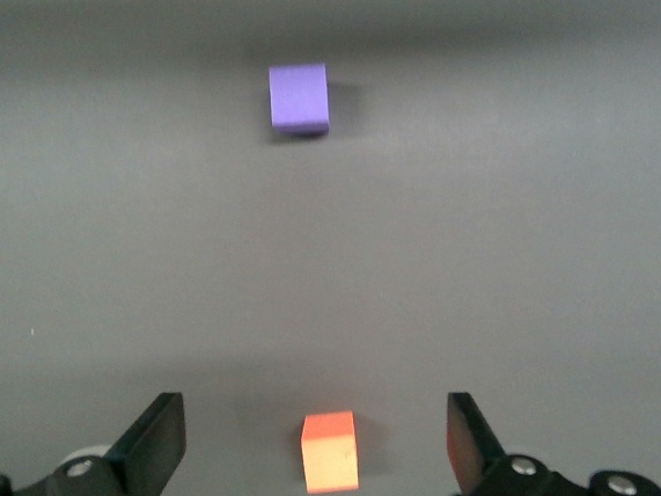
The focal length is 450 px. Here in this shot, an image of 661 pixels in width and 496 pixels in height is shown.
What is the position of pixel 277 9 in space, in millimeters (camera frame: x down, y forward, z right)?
(-283, 532, -63)

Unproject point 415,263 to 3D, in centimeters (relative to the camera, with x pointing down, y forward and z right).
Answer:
(1.9, 55.0, 10.4)

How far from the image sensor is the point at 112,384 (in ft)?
1.88

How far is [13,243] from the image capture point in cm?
56.2

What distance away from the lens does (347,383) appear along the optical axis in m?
0.56

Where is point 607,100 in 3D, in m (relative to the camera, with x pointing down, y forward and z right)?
(-0.177, 0.528, 0.332)

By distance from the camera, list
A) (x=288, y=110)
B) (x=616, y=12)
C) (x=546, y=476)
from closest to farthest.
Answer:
1. (x=546, y=476)
2. (x=288, y=110)
3. (x=616, y=12)

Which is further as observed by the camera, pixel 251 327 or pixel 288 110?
pixel 251 327

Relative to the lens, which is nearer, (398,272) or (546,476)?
(546,476)

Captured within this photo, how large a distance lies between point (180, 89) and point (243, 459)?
1.542 feet

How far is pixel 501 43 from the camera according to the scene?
0.53 metres

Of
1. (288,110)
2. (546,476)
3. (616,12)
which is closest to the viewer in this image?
(546,476)

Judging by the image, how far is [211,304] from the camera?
0.56 metres

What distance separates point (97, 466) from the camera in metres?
0.11

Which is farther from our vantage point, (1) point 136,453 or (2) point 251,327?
(2) point 251,327

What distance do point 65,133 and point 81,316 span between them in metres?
0.23

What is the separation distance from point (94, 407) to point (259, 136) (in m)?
0.41

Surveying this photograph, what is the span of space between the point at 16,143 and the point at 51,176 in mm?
58

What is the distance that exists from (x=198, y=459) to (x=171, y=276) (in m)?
0.24

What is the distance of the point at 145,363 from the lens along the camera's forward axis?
56.9 cm

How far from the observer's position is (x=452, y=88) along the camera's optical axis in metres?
0.53

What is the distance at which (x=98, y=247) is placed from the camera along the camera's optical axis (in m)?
0.56

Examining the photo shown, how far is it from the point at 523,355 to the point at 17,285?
0.64 m
